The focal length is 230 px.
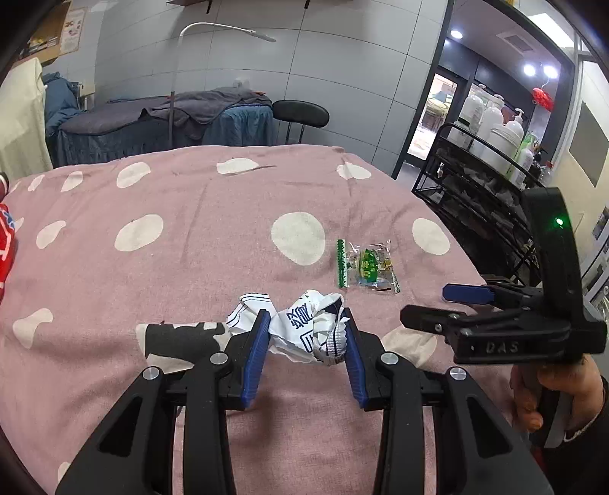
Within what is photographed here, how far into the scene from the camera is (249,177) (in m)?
0.33

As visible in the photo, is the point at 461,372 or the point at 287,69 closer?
the point at 461,372

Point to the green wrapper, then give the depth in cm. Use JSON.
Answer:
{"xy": [365, 267], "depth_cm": 28.1}

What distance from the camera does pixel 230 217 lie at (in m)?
0.26

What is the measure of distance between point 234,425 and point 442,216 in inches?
34.21

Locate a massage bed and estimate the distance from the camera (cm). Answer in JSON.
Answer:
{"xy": [164, 122], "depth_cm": 64.4}

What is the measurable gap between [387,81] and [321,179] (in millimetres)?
1079

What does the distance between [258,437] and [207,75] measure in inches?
68.98

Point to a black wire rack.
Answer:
(483, 194)

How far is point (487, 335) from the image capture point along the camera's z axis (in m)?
0.09

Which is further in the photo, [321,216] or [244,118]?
[244,118]

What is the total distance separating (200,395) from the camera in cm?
5.5

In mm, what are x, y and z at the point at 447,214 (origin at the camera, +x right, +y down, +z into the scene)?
(498, -145, 707)

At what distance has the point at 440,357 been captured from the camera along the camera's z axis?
17.2 centimetres

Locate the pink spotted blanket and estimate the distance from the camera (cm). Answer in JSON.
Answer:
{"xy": [190, 236], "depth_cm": 23.3}

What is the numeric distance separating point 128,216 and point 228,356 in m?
0.29

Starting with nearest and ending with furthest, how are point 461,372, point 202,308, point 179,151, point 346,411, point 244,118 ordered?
point 461,372, point 346,411, point 202,308, point 179,151, point 244,118

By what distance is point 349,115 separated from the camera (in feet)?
3.68

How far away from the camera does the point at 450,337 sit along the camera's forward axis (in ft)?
0.39

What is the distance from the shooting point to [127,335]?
0.12 m

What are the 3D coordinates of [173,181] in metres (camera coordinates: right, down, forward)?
(-0.205, -0.114, 0.307)
